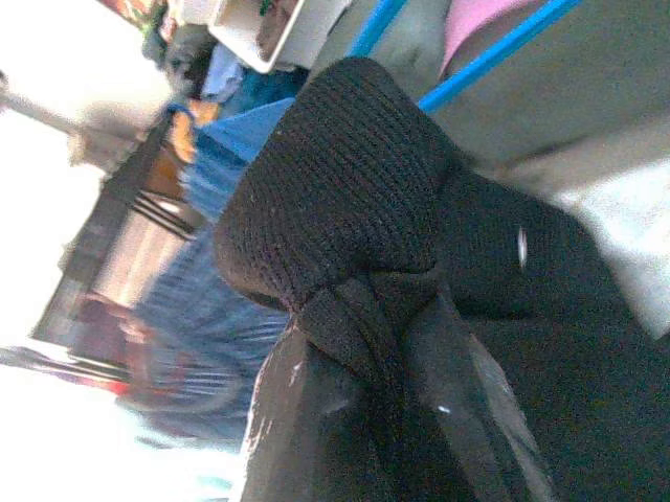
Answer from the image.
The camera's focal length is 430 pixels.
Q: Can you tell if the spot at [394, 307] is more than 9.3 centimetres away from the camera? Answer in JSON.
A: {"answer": false}
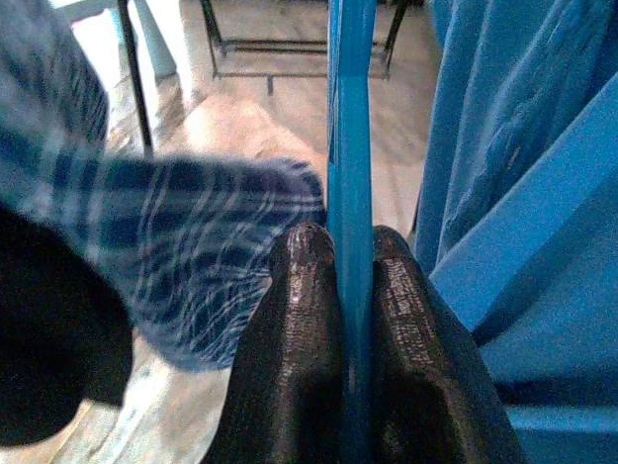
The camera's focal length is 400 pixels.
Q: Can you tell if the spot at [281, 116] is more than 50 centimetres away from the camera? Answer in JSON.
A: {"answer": true}
